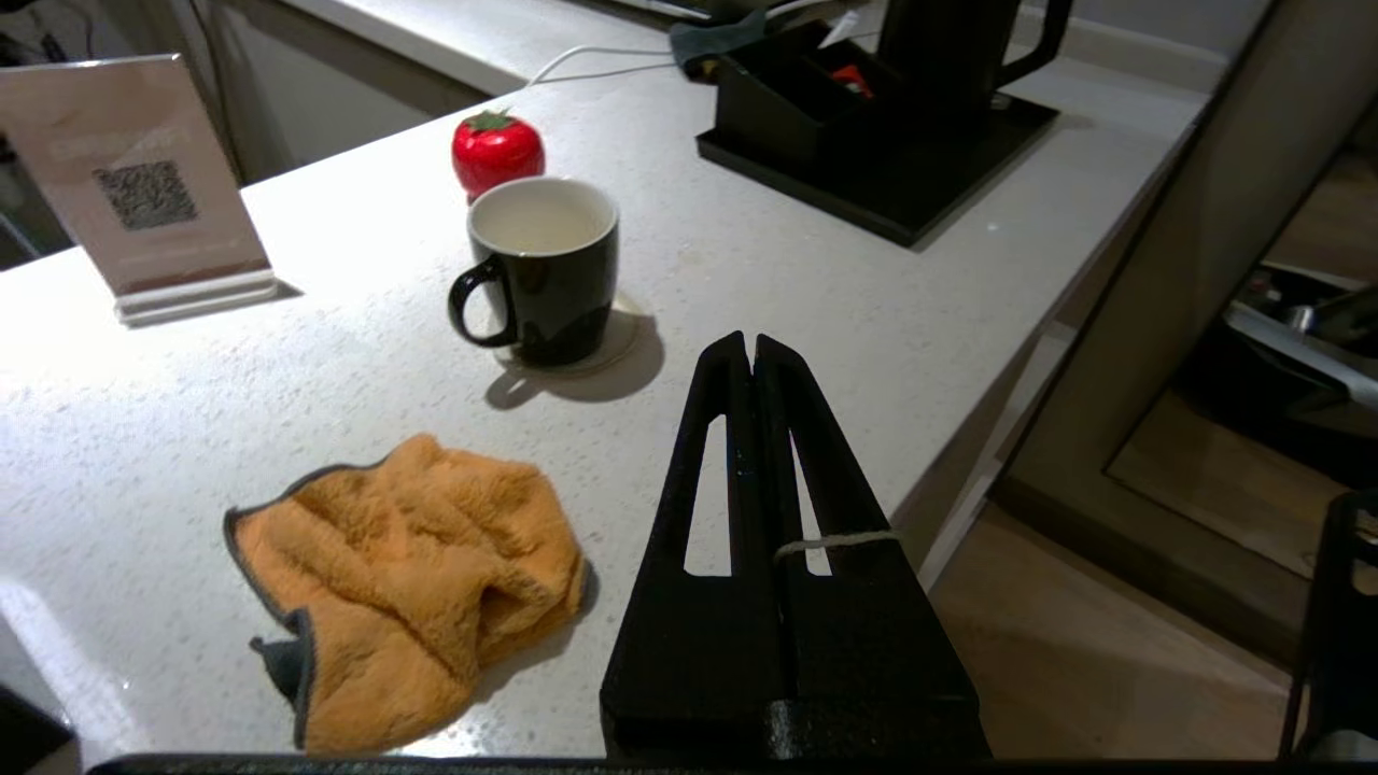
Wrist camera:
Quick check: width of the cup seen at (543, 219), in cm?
8.6 centimetres

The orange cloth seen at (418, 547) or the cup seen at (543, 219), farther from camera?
the cup

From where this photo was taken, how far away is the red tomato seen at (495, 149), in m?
0.553 metres

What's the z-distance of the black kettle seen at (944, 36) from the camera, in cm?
67.3 centimetres

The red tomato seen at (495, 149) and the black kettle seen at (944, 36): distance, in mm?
445 millimetres

